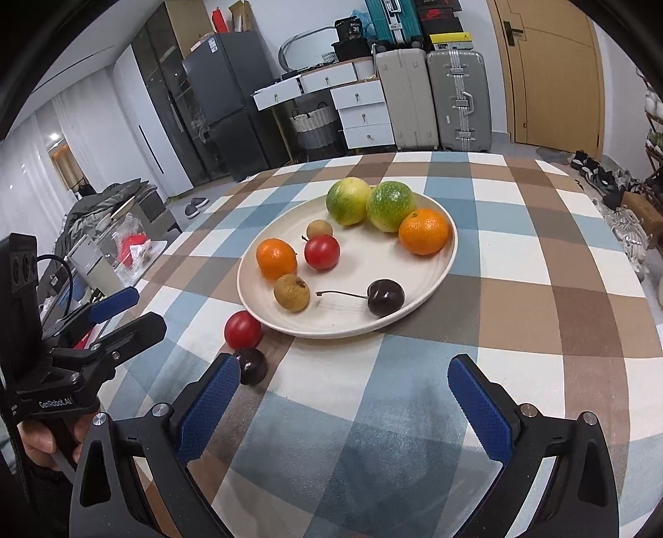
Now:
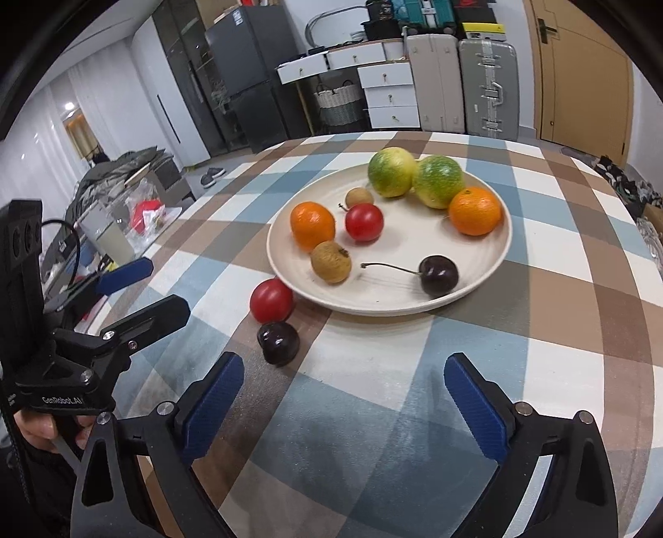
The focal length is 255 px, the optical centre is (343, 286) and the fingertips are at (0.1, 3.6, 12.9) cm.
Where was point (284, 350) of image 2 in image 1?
[253, 372]
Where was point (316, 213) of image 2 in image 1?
[277, 249]
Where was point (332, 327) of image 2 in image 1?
[295, 350]
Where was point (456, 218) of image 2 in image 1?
[404, 241]
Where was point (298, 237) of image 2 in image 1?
[264, 271]
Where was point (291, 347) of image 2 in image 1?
[260, 369]
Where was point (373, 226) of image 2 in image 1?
[329, 255]
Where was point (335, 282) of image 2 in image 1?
[296, 310]
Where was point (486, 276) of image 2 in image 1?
[428, 293]
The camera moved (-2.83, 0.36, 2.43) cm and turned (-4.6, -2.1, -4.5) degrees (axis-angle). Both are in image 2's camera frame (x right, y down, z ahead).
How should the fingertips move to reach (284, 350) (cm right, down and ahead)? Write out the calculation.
Match in image 1: (253, 372)
Lens distortion: too large to triangulate
Depth by eye ≈ 16.5 cm
Right of the camera ≈ -4.0 cm
Down from the camera ≈ 4.4 cm
From the fingertips = (right, down, depth) − fingertips = (-4.0, 4.4, 16.5) − (0.1, 3.6, 12.9) = (-4.1, 0.8, 3.6) cm
Between the fingers? no
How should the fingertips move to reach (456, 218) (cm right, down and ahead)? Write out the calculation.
Match in image 1: (404, 241)
Lens distortion: too large to triangulate
Depth by eye ≈ 20.4 cm
Right of the camera ≈ 9.9 cm
Down from the camera ≈ -6.0 cm
From the fingertips = (right, down, depth) − fingertips = (9.9, -6.0, 20.4) − (0.1, 3.6, 12.9) = (9.8, -9.6, 7.5) cm
Between the fingers? no
